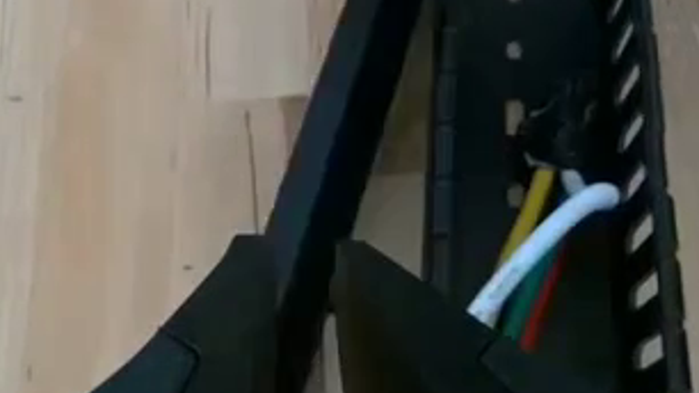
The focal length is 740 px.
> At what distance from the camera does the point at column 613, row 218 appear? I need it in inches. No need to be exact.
8 in.
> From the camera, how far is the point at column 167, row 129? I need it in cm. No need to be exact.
24 cm.
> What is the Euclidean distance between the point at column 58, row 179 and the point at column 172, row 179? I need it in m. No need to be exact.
0.04 m.
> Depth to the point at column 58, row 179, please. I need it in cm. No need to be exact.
23 cm.
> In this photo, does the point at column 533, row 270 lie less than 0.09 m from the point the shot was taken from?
Nope.
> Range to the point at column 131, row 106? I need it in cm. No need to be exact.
24 cm.
